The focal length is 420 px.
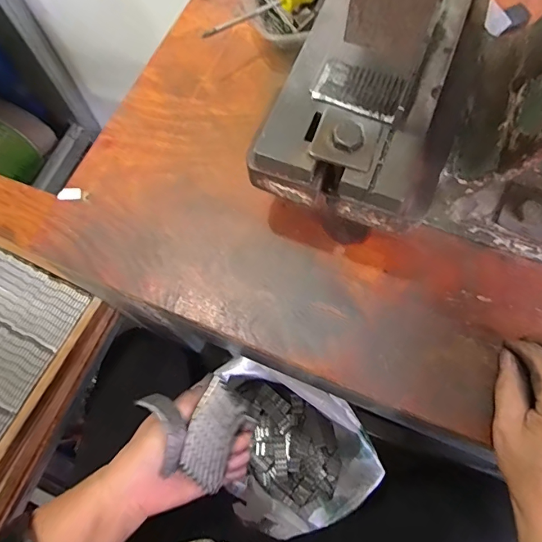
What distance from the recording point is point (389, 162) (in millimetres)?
270

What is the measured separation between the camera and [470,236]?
34.9cm

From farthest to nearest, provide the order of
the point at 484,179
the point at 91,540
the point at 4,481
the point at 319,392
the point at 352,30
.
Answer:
the point at 319,392 > the point at 4,481 > the point at 91,540 > the point at 484,179 > the point at 352,30

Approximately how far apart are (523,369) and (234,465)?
238 millimetres

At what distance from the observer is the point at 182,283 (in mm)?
346

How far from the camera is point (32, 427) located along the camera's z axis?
49.5cm

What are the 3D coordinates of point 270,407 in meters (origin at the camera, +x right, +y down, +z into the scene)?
(-0.001, 0.269, 0.825)

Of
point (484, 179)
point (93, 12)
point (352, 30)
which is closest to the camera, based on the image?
point (352, 30)

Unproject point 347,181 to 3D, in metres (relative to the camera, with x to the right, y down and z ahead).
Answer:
(0.048, -0.057, 0.266)

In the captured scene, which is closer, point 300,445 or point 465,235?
point 465,235

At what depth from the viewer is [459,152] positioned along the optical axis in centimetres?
29.3

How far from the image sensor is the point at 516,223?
0.327 meters

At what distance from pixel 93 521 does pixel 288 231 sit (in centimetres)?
27.4

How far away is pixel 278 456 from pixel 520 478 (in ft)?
1.961

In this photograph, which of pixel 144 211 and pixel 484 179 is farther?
pixel 144 211

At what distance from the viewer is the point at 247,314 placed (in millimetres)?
338

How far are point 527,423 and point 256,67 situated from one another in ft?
1.271

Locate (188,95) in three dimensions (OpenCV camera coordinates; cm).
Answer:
(-8.2, -17.3, 41.3)

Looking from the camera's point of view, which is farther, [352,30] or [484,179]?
[484,179]

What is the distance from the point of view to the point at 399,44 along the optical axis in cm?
22.8

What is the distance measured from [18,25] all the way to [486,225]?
3.170 ft

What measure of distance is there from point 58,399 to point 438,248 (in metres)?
0.475

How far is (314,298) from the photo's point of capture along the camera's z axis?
0.341 metres
